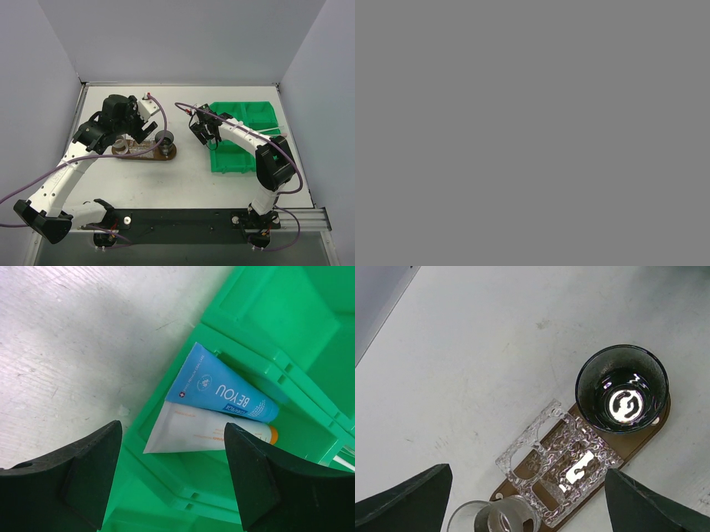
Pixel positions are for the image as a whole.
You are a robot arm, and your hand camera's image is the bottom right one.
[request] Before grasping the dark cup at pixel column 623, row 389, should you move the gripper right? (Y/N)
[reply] Y
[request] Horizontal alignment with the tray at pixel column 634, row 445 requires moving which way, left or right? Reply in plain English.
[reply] To reach the tray at pixel column 634, row 445, the hand has to go right.
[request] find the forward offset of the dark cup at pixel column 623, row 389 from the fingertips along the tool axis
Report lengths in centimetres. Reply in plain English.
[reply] For the fingertips to be even with the dark cup at pixel column 623, row 389, the arm must advance 17.3 centimetres.
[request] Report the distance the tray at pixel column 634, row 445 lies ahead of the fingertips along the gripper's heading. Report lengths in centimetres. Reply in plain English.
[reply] Counting only the direction the gripper points, the tray at pixel column 634, row 445 is ahead of the jaw tips by 15.2 centimetres.
